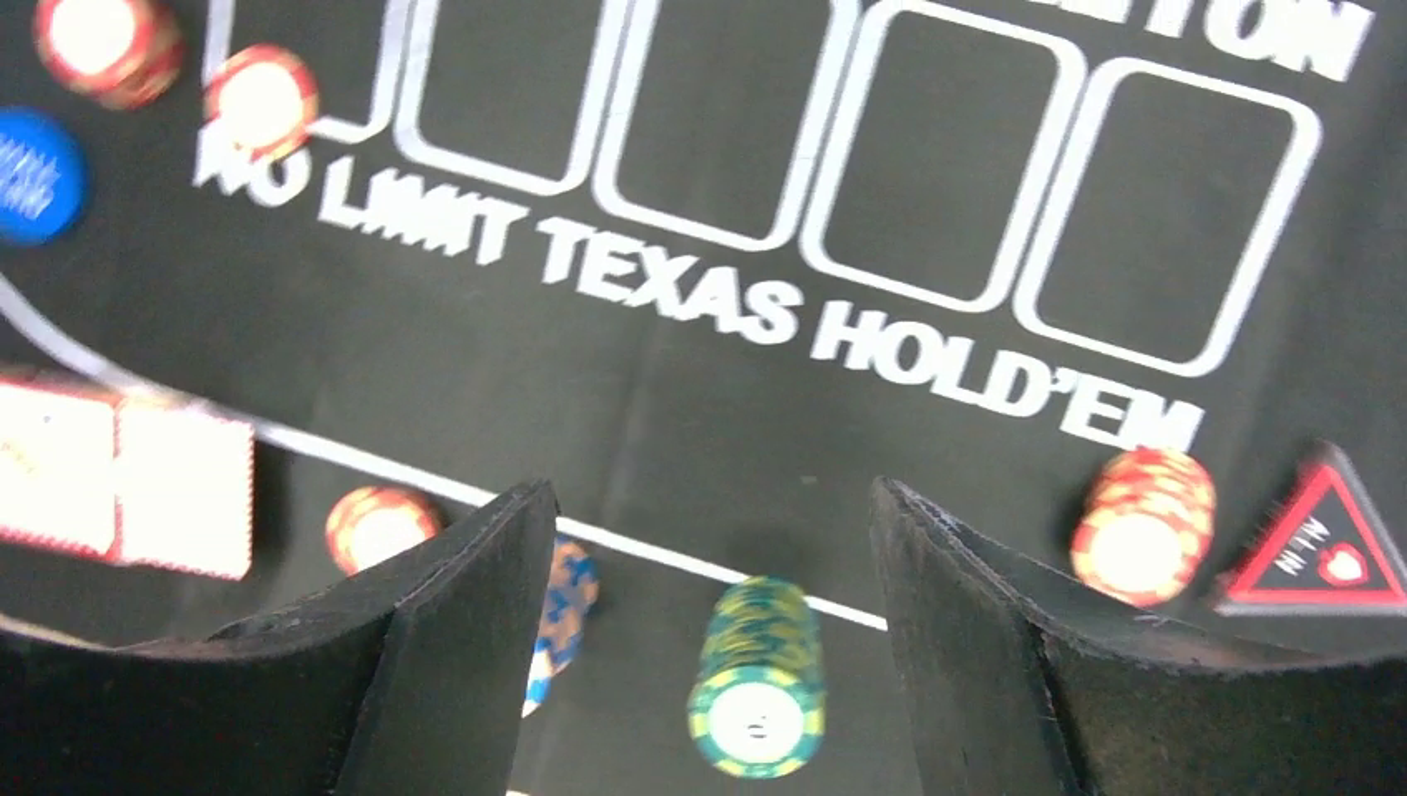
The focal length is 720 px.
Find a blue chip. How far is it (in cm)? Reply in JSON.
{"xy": [42, 158], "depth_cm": 28.3}
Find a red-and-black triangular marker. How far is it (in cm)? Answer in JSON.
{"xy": [1321, 567], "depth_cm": 25.8}
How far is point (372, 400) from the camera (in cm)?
29.0
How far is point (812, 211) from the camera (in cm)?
25.8
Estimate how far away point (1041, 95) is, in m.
0.242
